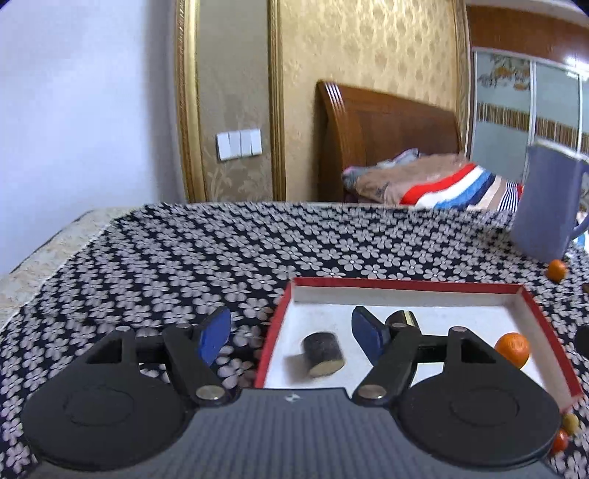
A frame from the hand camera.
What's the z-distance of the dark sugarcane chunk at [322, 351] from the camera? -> 0.223 meters or so.
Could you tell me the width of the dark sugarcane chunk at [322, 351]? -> Looks like 0.032 meters.
